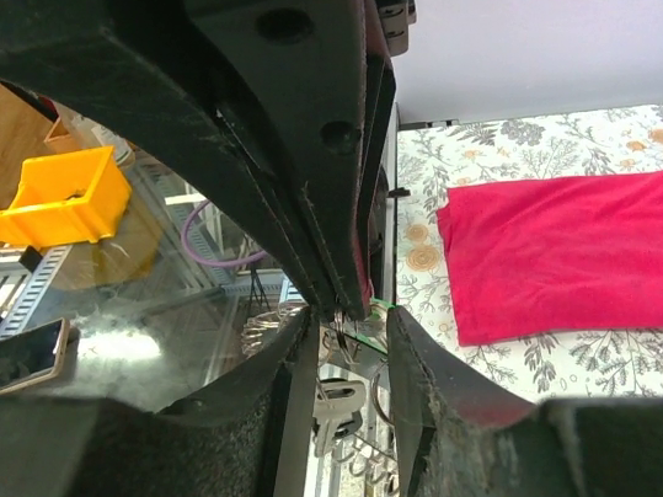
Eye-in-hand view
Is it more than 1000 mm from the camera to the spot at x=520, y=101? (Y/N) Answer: N
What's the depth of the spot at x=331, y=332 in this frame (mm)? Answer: Approximately 160 mm
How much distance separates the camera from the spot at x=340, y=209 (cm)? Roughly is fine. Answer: Approximately 11 cm
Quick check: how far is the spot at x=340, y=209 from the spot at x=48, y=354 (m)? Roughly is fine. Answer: Approximately 0.57 m
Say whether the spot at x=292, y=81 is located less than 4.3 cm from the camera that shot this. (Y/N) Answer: N
